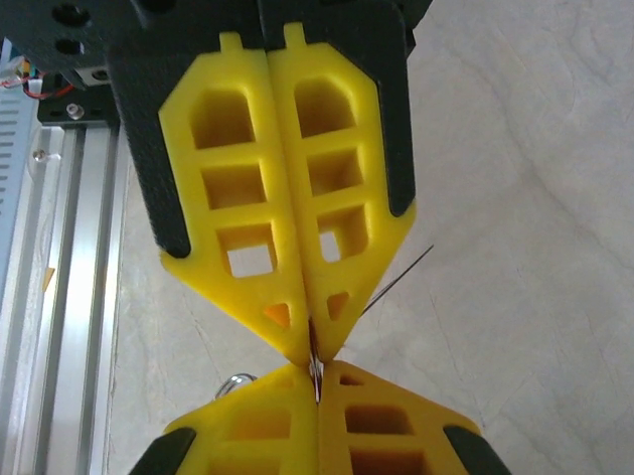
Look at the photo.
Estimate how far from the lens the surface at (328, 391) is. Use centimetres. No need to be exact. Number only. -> 7
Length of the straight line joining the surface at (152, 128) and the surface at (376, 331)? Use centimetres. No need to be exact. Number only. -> 28
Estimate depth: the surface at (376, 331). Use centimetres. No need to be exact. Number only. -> 31
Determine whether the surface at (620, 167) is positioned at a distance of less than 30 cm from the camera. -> no
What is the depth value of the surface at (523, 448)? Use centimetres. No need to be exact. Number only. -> 30
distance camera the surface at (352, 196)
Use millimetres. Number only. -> 75
